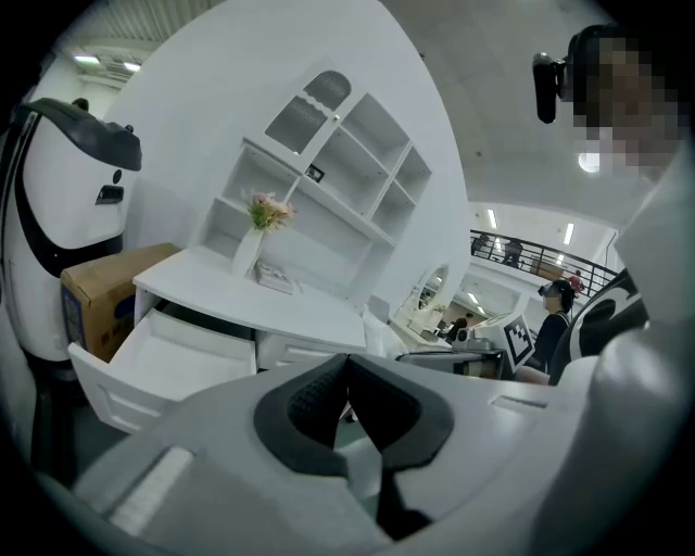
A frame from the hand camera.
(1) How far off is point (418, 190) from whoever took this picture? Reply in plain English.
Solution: That's 106.4 cm.
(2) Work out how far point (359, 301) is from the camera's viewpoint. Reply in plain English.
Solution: 115.0 cm, roughly.
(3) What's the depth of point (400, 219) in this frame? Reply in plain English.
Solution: Depth: 110.7 cm.
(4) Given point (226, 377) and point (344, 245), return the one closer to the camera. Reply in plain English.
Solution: The closer one is point (226, 377).
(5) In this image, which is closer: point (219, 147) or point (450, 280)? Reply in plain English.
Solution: The closer one is point (219, 147).
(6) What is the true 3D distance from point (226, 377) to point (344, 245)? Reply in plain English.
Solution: My estimate is 100.9 cm.
